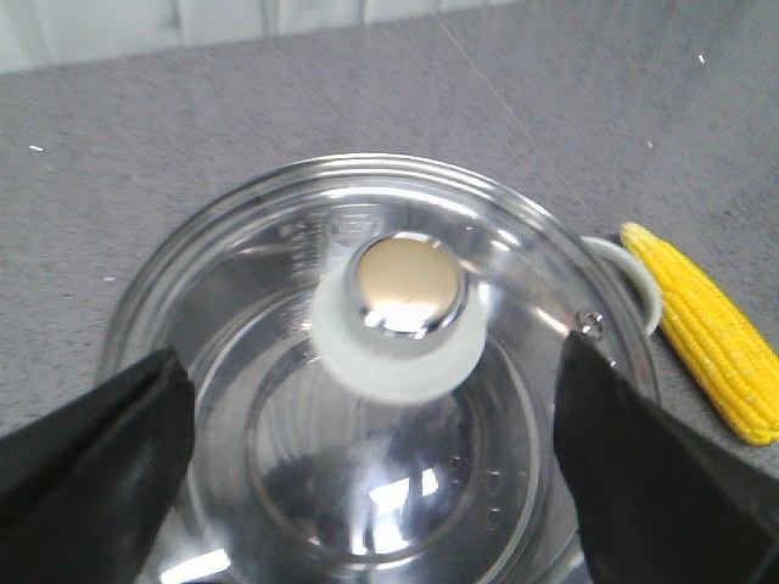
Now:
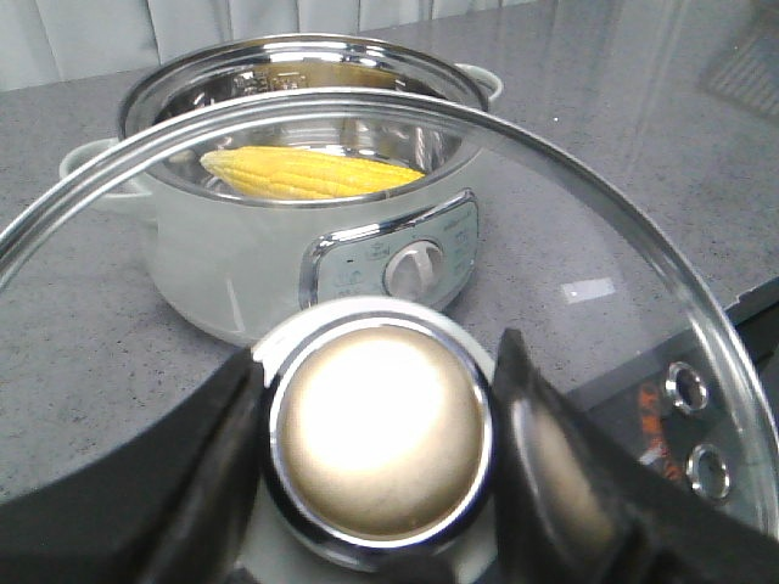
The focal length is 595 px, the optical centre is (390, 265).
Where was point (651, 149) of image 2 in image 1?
out of view
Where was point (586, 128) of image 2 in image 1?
[718, 243]
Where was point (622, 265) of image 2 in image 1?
hidden
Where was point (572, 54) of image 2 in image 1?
[707, 91]
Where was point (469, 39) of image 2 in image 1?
[577, 43]
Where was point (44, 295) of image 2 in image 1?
hidden
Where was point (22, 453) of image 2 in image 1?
out of view
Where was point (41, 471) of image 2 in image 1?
out of view
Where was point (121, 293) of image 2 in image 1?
hidden
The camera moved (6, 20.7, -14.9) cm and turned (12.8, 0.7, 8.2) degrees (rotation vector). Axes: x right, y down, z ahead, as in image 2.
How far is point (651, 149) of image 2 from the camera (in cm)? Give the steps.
Match in image 1: out of view, so can't triangulate
Depth by eye ≈ 62.6 cm
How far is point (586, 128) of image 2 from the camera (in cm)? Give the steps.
Match in image 1: (718, 243)
Lens distortion: small
Without the rotation = (718, 243) rotated by (-12.8, -0.7, -8.2) degrees = (714, 330)
Parallax in y = 330 - 128 = 202 px
Pixels from centre = 330 - 265 = 65 px
Depth = (focal length × move down - pixels from centre × move ahead) / parallax = (595 × 20.7 - 65 × (-14.9)) / 202 = (12316.5 - (-968.5)) / 202 = 13285 / 202 = 65.8 cm
